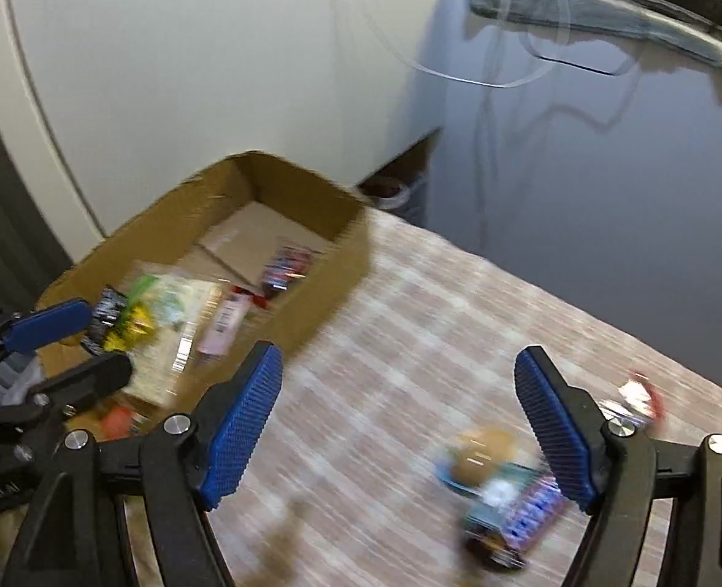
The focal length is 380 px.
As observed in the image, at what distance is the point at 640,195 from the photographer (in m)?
0.500

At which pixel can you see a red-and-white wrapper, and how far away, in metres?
(641, 394), 0.193 metres

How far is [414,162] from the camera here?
2.556 ft

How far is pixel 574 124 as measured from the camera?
0.512 meters

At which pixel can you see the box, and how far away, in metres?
(332, 268), 0.249 metres

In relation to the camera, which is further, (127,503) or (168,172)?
(168,172)

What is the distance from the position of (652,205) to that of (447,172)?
1.446ft

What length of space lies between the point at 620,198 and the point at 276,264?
0.593 metres

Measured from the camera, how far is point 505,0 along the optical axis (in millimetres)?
427

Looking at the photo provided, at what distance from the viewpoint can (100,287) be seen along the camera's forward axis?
276 millimetres

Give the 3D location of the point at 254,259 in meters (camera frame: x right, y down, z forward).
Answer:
(-0.093, -0.028, 0.320)

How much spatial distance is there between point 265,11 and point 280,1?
0.024 m

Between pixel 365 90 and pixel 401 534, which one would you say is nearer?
pixel 401 534

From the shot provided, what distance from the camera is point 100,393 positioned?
5.06 inches

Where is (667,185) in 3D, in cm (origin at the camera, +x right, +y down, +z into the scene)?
(50.0, -16.3, 45.0)

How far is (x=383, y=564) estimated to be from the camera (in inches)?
6.91

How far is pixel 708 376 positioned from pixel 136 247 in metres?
1.056

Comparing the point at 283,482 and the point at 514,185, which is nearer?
the point at 283,482

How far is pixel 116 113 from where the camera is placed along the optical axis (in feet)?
0.847
